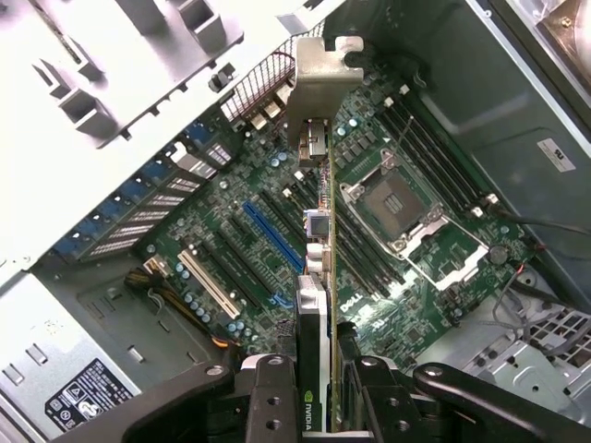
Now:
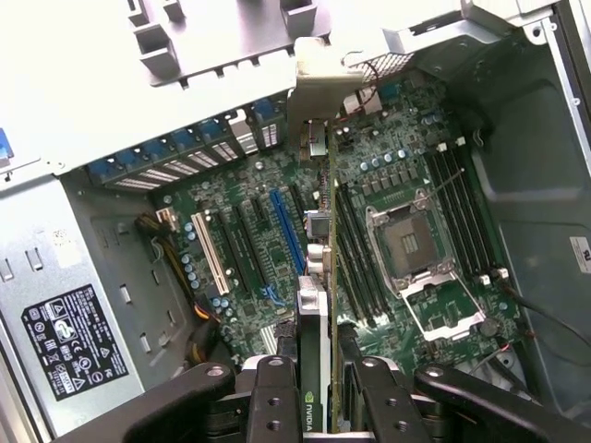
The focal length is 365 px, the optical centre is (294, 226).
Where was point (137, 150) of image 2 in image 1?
[96, 217]
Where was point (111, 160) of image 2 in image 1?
[76, 235]
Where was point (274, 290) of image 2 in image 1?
[282, 295]
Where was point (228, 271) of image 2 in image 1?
[232, 294]
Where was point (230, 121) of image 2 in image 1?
[172, 156]
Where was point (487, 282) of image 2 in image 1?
[480, 214]
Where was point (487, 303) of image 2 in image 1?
[488, 232]
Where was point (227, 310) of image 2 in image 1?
[245, 331]
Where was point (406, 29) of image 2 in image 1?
[301, 8]
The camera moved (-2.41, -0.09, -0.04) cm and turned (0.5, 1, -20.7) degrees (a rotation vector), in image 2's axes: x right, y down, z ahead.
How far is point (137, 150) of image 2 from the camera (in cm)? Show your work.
In image 1: (96, 217)
Lens distortion: small
Without the rotation = (96, 217) rotated by (-0.5, -1, 20.7) degrees = (104, 149)
Parallax in x = 104 − 137 = -33 px
Pixels from centre = 104 − 294 = -190 px
Depth = (focal length × move right − pixels from centre × move ahead) ÷ parallax = (365 × (-2.41) − (-190) × (-0.04)) ÷ (-33) = (-879.65 − 7.6) ÷ (-33) = -887.25 ÷ (-33) = 26.9 cm
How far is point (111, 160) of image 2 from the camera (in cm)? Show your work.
In image 1: (76, 235)
Lens distortion: small
Without the rotation = (76, 235) rotated by (-0.5, -1, 20.7) degrees = (78, 159)
Parallax in x = 78 − 111 = -33 px
Pixels from centre = 78 − 294 = -216 px
Depth = (focal length × move right − pixels from centre × move ahead) ÷ parallax = (365 × (-2.41) − (-216) × (-0.04)) ÷ (-33) = (-879.65 − 8.64) ÷ (-33) = -888.29 ÷ (-33) = 26.9 cm
